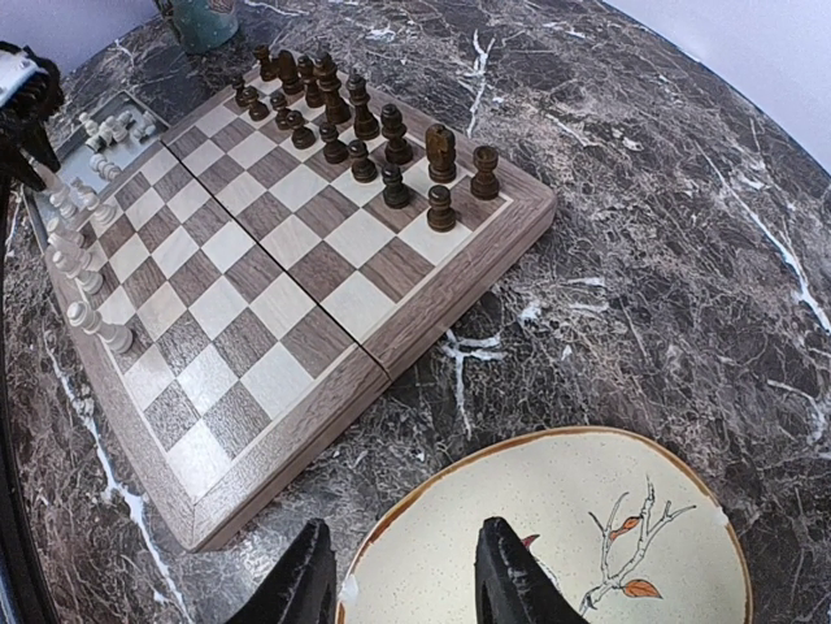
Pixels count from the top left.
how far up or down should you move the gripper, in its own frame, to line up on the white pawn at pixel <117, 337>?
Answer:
2.5 cm down.
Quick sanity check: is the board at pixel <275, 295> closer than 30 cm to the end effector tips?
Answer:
Yes.
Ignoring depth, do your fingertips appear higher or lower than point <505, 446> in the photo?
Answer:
Lower.
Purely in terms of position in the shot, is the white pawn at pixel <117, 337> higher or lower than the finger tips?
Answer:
Higher.
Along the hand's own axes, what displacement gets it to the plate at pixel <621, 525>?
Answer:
10.5 cm right; 8.3 cm down; 5.7 cm forward.
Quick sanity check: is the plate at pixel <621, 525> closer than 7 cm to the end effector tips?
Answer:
No.
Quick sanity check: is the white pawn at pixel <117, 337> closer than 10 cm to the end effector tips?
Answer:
No.
